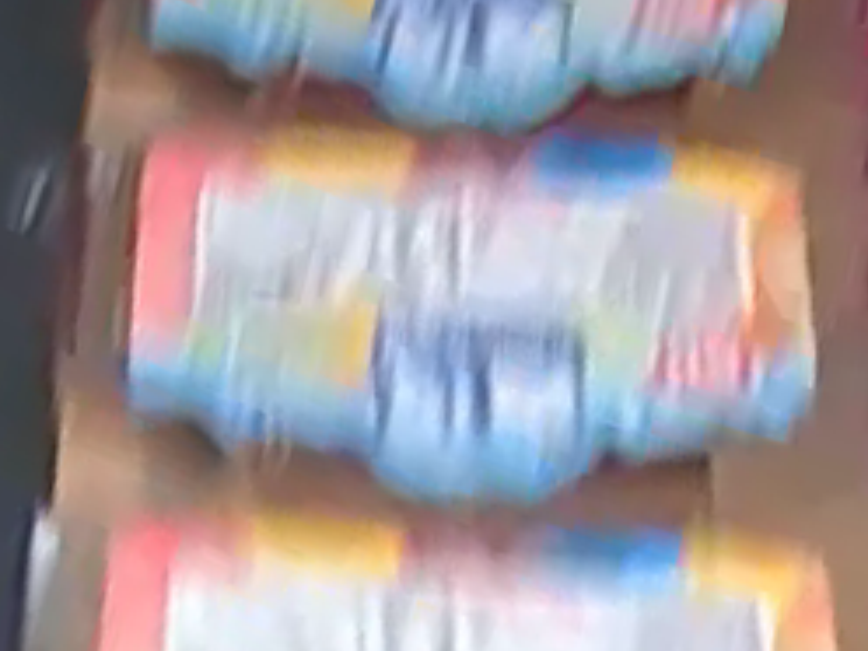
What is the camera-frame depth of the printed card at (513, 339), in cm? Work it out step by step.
Opposite edges: (125, 313), (815, 330)
Actual span parallel to the image plane: about 14.6 cm
Span in the image = sqrt((815 - 125)^2 + (330 - 313)^2) = 690 px
Focal length: about 2180 px
Depth = focal length * actual span / span in the image = 2180 * 14.6 / 690 = 46.1 cm
